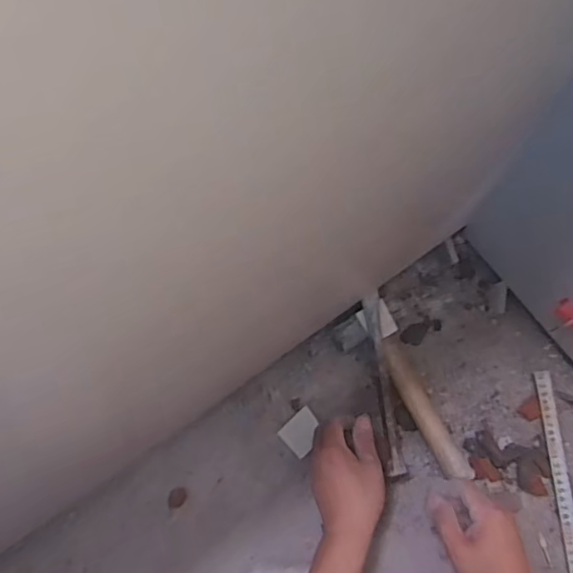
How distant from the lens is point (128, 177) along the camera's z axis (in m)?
0.72

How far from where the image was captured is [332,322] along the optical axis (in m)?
0.71

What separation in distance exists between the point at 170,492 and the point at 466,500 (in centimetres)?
35.0

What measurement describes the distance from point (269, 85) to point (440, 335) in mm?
388

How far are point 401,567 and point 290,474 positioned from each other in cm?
17.3

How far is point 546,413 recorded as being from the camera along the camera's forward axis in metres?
0.68

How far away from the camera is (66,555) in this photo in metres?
0.64

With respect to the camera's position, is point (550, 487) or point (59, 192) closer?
point (550, 487)

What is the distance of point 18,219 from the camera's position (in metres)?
0.72

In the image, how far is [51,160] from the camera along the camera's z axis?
721 millimetres

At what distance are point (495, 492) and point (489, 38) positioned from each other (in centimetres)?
52.0

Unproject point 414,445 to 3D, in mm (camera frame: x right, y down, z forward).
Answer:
(165, 205, 677)

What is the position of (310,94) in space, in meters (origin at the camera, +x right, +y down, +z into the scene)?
(0.027, -0.211, 0.586)

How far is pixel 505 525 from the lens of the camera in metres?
0.52

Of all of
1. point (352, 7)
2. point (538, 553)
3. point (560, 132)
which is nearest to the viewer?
point (352, 7)

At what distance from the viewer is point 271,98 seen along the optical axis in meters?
0.60

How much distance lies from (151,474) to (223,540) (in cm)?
11.9

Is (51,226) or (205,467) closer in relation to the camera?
(205,467)

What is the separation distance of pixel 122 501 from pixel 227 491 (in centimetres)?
12.6

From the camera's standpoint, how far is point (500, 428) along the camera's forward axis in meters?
0.68

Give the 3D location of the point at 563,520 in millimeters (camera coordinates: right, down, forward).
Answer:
(341, 288, 639)

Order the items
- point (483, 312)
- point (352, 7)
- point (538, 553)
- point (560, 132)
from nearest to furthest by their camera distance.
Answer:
point (352, 7), point (560, 132), point (538, 553), point (483, 312)
